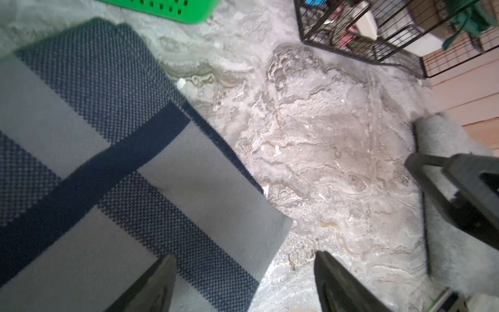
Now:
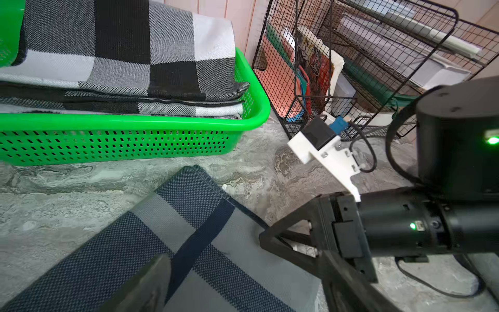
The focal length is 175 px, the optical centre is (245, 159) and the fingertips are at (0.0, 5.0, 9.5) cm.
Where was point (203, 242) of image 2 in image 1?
[122, 167]
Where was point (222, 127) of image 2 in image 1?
out of view
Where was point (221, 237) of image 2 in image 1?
[157, 164]
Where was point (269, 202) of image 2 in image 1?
[247, 122]
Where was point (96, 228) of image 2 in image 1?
out of view
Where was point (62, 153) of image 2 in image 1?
out of view
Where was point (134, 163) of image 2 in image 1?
out of view
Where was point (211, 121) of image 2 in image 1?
out of view
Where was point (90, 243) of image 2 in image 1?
out of view
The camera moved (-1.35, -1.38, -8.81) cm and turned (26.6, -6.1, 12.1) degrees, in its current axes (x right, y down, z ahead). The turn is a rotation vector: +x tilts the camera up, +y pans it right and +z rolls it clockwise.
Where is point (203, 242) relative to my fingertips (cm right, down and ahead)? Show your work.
Same point in image 1: (122, 167)
Lens distortion: small
With the camera's turn undone = (122, 167) rotated by (-26.6, 6.1, -12.1) degrees = (143, 281)
Parallax in x = 143 - 203 = -60 px
Pixels from centre = 143 - 245 = -102 px
Depth = (focal length · move right - pixels from centre · move ahead) / parallax = (175 · (-1.35) - (-102) · (-8.81)) / (-60) = (-236.25 - 898.62) / (-60) = -1134.87 / (-60) = 18.9 cm
Right of the camera ≈ -4.6 cm
Down from the camera ≈ 8.5 cm
From the fingertips = (right, down, depth) - fingertips = (-4.6, 8.5, 18.9) - (0.0, 5.0, 9.5) = (-4.6, 3.5, 9.4) cm
Between the fingers? no
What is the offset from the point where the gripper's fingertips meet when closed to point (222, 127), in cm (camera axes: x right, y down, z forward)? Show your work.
Same point in image 1: out of view, so can't triangulate
Estimated depth ≈ 20.5 cm
Right of the camera ≈ -2.6 cm
Down from the camera ≈ -3.5 cm
From the fingertips = (right, down, depth) - fingertips = (-2.6, -3.5, 20.5) - (0.0, 5.0, 9.5) = (-2.6, -8.5, 11.0) cm
Between the fingers? no
